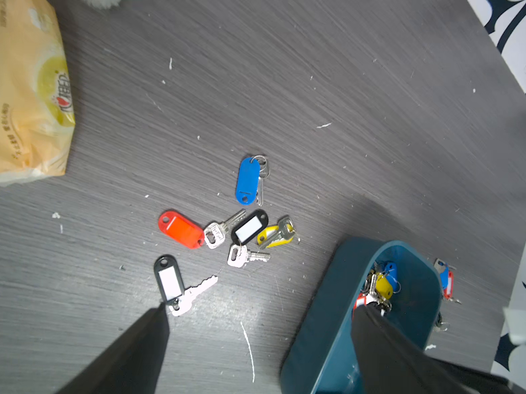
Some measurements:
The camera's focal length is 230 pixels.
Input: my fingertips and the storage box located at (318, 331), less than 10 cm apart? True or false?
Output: false
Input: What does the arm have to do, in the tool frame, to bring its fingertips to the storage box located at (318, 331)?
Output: right 7.3 cm, then down 15.9 cm, then forward 10.1 cm
